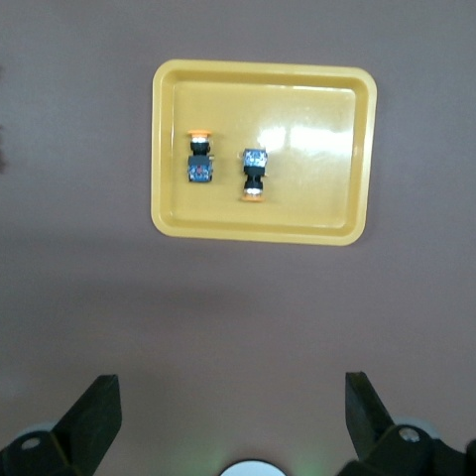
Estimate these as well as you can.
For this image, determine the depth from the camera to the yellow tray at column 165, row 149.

596 mm

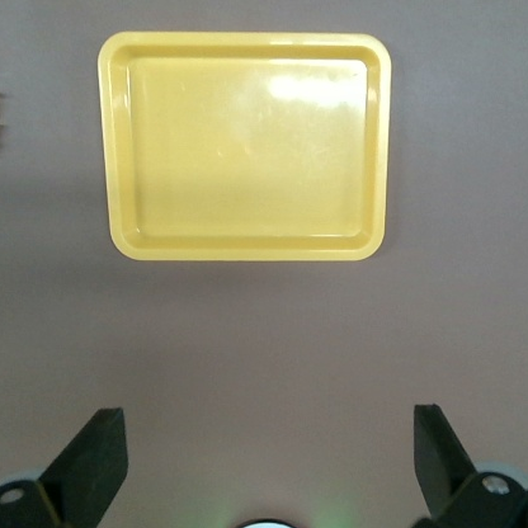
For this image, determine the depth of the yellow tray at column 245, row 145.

601 mm

